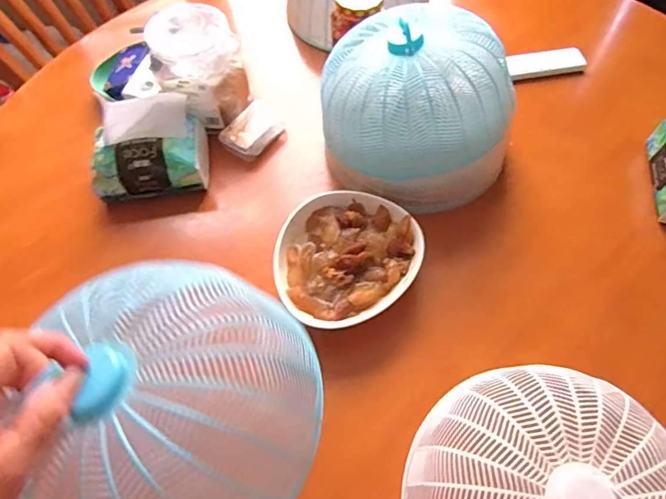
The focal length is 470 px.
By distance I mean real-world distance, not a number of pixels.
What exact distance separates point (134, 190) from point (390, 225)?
1.070 ft

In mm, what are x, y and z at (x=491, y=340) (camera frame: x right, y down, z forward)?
(175, 101, 510)

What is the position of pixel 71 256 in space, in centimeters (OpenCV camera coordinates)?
(-32.0, 0.8, 59.8)

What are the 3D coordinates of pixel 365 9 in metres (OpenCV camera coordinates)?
(0.044, -0.322, 0.627)

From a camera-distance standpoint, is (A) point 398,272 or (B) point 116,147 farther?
(B) point 116,147

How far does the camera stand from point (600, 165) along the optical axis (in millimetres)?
626

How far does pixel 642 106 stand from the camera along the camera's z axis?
687mm

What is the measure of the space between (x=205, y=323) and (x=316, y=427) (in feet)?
0.372

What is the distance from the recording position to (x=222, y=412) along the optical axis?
32.0 centimetres

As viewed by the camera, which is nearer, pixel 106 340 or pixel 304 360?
pixel 106 340

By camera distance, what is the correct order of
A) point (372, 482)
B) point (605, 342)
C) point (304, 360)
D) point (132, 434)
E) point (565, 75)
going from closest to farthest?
point (132, 434) → point (304, 360) → point (372, 482) → point (605, 342) → point (565, 75)

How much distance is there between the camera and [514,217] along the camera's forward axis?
588 mm

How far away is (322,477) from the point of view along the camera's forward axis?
0.449m

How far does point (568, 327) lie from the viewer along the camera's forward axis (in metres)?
0.506

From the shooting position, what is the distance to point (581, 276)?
1.758 feet

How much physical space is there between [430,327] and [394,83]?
27.3cm

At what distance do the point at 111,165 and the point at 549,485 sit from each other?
571 mm

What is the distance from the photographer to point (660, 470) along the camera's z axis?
1.124 ft

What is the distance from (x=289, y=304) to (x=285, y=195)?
0.627ft

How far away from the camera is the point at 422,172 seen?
0.542 meters

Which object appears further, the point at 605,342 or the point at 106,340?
the point at 605,342

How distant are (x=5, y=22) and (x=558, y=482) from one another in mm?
1171

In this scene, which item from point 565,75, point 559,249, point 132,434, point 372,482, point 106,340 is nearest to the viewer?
point 132,434
